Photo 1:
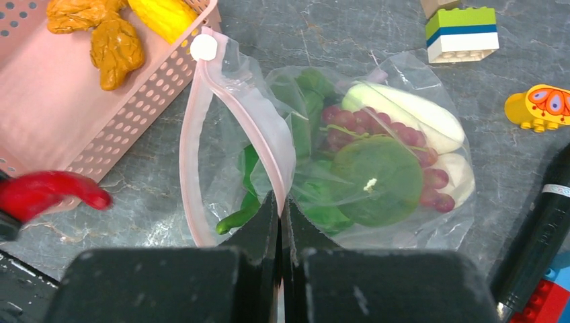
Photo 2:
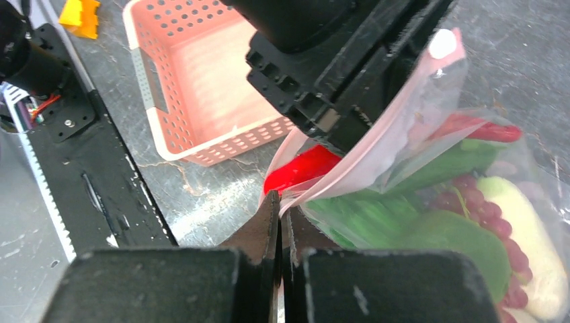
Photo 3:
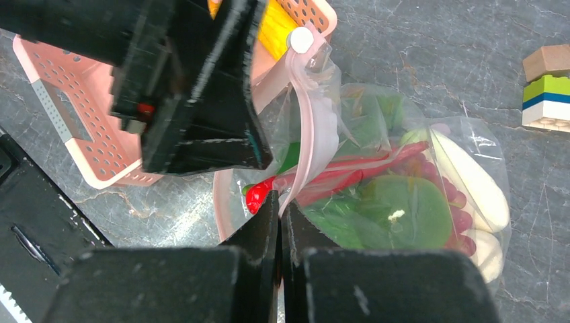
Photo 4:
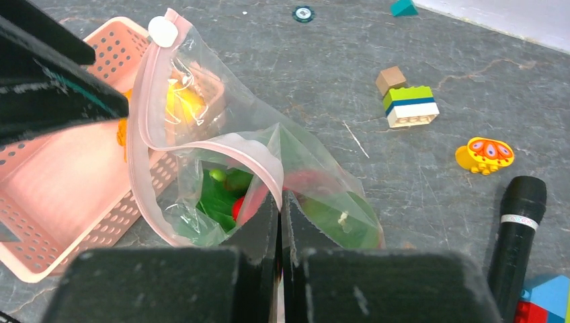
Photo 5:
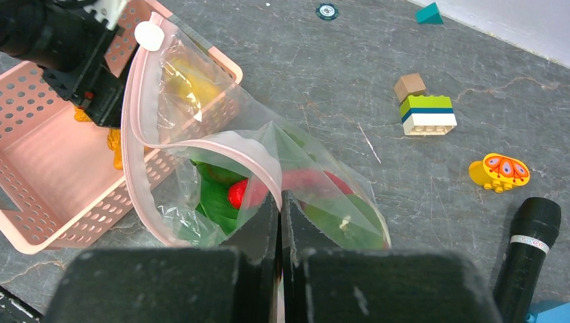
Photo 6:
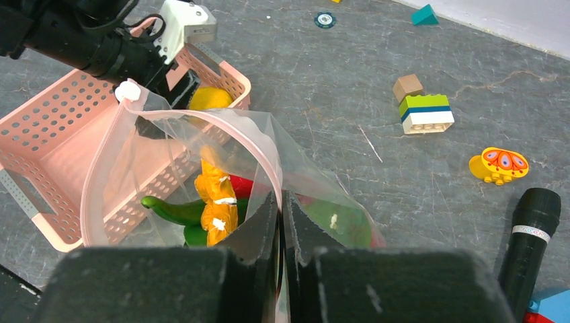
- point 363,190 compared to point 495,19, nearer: point 363,190
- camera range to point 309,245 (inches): 3.1
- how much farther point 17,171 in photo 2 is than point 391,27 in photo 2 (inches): 11.4
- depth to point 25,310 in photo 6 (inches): 14.2
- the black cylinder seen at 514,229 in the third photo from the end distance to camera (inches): 14.2
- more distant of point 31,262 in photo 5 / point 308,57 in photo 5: point 308,57 in photo 5
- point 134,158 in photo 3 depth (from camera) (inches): 14.1
